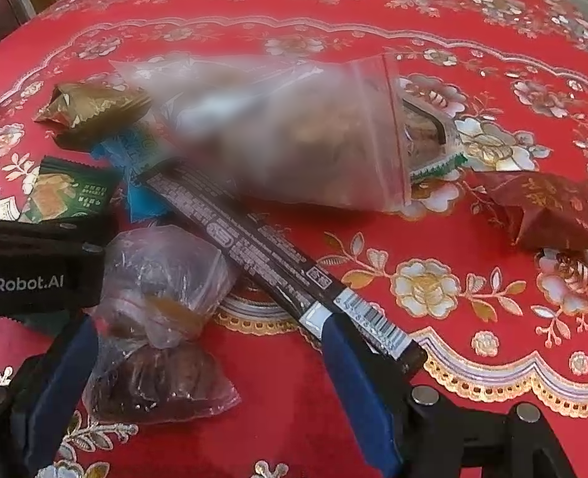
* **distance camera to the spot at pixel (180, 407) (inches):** 4
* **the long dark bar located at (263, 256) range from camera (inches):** 6
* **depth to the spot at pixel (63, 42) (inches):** 14
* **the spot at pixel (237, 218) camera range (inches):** 6
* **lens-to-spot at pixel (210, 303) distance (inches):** 5
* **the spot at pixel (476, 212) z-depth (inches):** 7
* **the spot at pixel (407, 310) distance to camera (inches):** 6
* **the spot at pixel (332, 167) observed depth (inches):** 5
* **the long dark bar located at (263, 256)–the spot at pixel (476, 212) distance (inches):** 4
